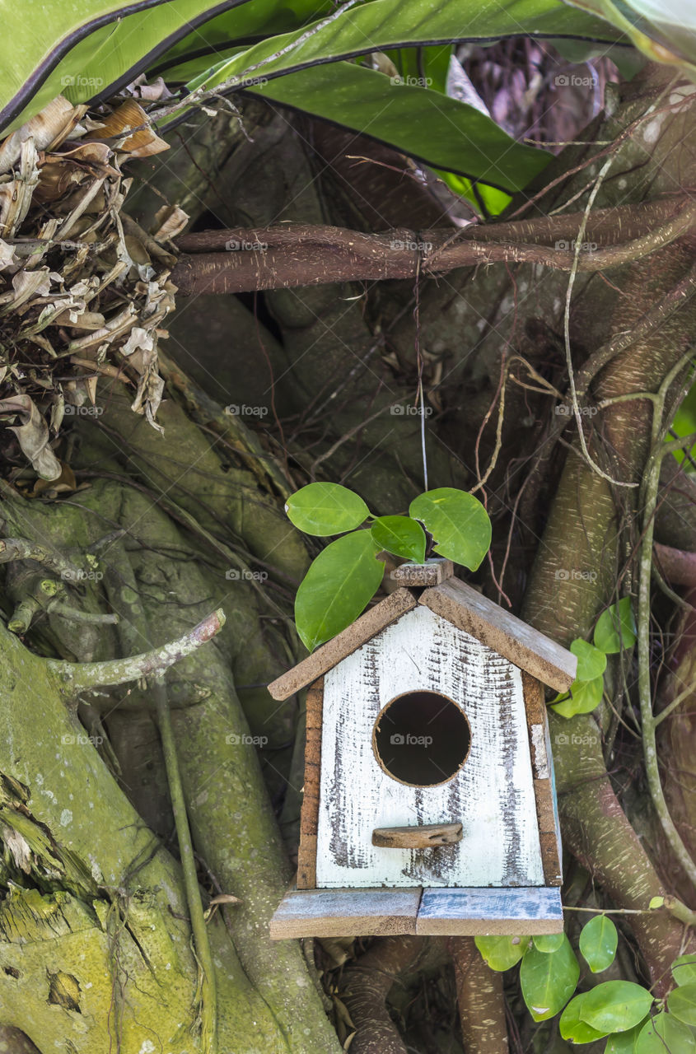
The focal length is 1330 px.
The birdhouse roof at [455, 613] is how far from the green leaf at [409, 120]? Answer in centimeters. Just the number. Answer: 38.0
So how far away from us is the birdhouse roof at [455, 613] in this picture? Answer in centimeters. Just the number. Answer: 65.3
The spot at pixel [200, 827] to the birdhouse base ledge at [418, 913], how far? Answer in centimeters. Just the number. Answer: 19.7
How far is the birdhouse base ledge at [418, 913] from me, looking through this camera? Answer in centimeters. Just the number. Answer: 62.5
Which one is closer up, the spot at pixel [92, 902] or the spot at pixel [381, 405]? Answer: spot at pixel [92, 902]
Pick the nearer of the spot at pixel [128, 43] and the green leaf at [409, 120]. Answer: spot at pixel [128, 43]
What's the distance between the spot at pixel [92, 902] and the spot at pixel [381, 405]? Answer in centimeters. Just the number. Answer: 42.6
